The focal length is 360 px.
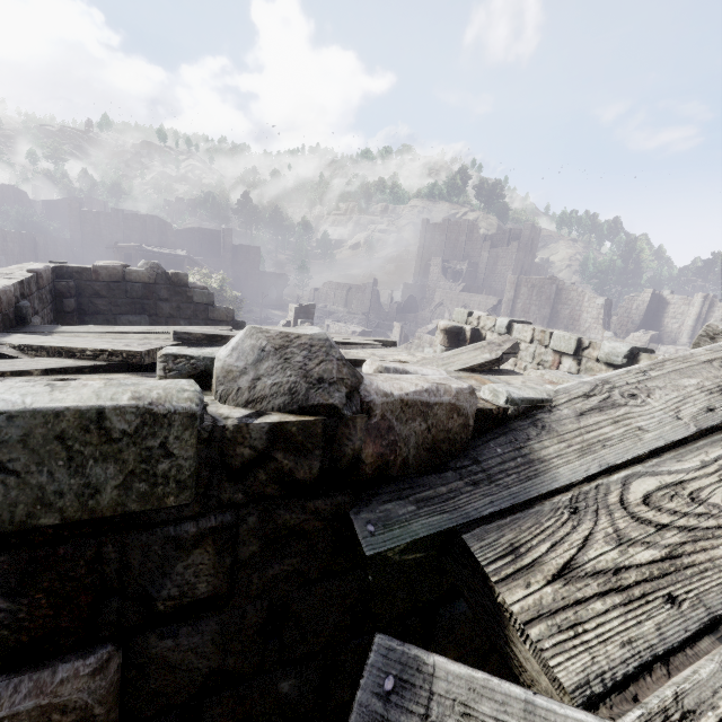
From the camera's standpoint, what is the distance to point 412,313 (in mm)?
60844

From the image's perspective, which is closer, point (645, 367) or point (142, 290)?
point (645, 367)

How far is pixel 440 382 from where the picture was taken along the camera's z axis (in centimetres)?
168

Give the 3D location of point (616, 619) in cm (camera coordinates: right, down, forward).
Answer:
(81, 82, 114)

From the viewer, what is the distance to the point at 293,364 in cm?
140

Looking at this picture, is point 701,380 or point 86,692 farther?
point 701,380

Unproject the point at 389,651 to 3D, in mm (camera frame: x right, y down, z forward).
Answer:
(83, 842, 1046)

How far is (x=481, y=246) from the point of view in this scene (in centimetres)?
6725

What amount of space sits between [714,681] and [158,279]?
11.1 meters

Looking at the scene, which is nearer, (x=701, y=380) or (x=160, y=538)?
(x=160, y=538)

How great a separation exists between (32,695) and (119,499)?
0.61m

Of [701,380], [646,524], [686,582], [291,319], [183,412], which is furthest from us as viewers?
[291,319]

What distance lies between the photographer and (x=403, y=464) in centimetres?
156

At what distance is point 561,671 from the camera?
102 centimetres

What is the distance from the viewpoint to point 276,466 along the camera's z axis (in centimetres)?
131

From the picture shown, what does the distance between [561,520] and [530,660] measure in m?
0.51

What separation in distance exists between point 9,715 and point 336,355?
1422 mm

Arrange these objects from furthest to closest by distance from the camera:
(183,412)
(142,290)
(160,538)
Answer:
1. (142,290)
2. (160,538)
3. (183,412)

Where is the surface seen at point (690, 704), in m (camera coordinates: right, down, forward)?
(0.89, 0.92, 0.97)

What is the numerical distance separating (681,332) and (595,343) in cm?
4039

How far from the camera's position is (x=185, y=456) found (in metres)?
1.12

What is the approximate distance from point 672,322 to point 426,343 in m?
29.7

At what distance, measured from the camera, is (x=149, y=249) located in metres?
39.5
